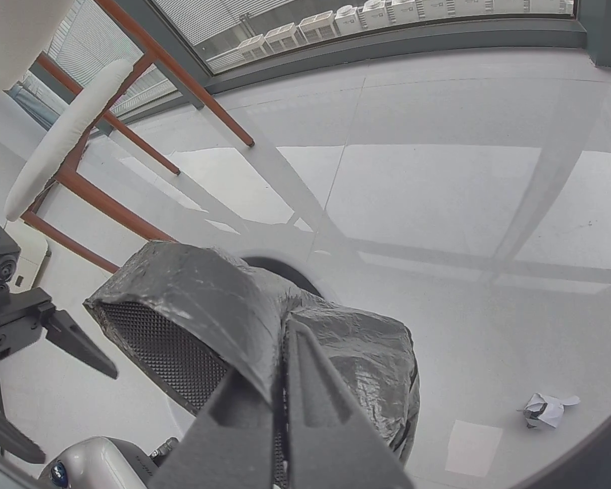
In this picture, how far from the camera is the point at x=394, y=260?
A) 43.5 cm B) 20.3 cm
A)
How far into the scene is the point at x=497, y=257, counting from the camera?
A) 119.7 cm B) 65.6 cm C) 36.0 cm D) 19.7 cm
C)
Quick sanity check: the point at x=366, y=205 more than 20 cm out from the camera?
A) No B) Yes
B)
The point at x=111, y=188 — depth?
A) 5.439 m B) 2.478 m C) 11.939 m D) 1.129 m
D)
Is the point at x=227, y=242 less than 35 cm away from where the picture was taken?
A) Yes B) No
B)
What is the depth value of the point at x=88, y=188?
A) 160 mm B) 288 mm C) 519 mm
B)
